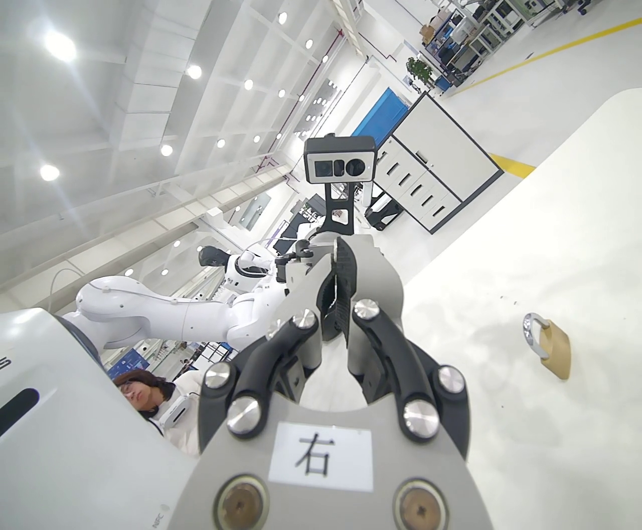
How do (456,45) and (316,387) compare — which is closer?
(316,387)

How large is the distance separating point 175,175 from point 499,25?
274.20 inches

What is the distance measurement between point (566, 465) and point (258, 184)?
656.7 cm

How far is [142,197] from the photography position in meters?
4.074

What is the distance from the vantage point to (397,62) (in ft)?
18.424

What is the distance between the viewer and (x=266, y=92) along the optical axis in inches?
202.90

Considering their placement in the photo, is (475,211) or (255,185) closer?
(475,211)

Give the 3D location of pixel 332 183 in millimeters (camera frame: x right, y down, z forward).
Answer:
(3, -67, 240)

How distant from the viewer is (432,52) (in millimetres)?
5099

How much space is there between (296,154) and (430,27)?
4024 millimetres

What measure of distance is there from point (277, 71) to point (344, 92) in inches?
72.13

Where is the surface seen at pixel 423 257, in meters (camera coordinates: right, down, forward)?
(0.848, 0.060, 2.177)

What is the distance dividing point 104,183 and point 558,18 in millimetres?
6944

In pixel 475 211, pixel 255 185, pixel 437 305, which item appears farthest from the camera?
pixel 255 185

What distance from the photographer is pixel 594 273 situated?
236 millimetres

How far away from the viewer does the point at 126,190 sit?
3.593m

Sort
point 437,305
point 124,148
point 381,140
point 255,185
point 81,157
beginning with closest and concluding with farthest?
1. point 437,305
2. point 381,140
3. point 81,157
4. point 124,148
5. point 255,185

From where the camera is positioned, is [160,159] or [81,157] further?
[160,159]

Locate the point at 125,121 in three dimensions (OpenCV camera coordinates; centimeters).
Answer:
(-283.6, -177.2, 303.2)

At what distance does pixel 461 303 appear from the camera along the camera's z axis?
15.05 inches

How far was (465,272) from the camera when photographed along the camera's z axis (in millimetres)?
421

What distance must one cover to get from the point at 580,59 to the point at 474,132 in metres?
1.269

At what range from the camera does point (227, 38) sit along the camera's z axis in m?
3.574
